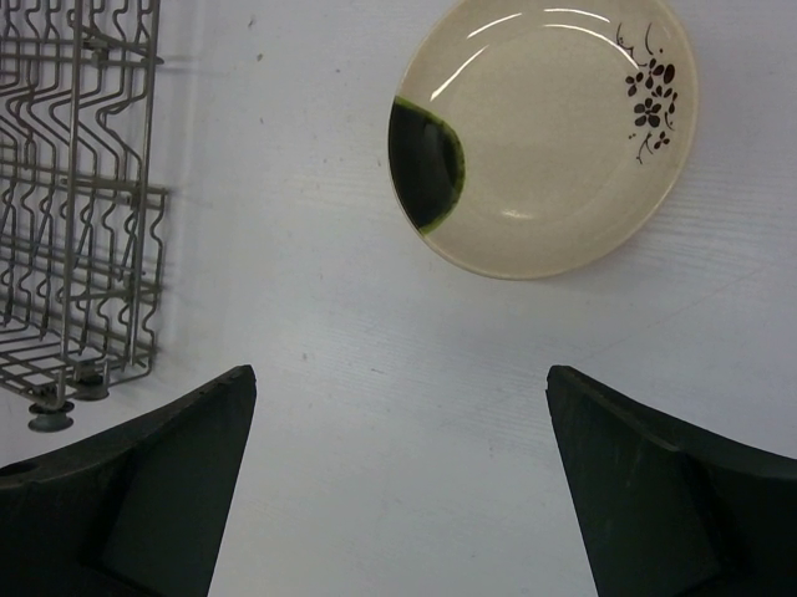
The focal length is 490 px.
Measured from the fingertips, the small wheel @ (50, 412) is 35.0 cm away.
